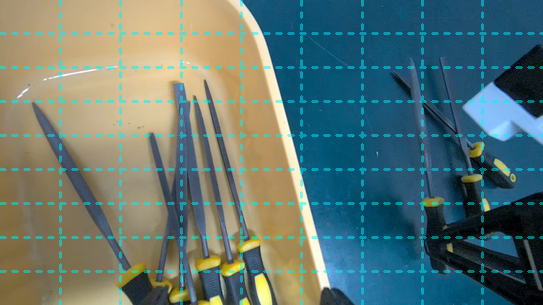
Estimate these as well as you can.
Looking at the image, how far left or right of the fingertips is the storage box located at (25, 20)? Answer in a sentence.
To line the gripper up with the storage box located at (25, 20), it needs to move 11.0 centimeters to the left.

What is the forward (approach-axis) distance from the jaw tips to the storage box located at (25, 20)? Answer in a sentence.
The forward distance from the fingertips along the gripper's pointing direction to the storage box located at (25, 20) is 7.2 centimeters.

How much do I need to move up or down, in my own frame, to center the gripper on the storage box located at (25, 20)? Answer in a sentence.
On the wrist cam picture, the storage box located at (25, 20) is away from where the fingers aim, vertically, by 9.8 centimeters up.

